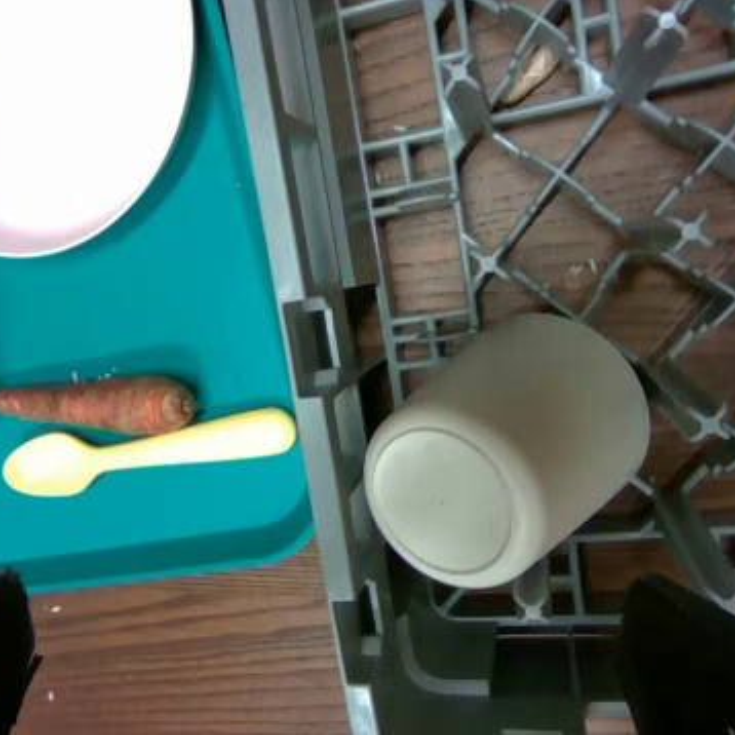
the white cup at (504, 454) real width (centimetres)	6
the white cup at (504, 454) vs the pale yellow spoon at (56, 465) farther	pale yellow spoon
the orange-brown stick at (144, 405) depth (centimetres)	30
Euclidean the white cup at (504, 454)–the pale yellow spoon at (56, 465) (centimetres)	25
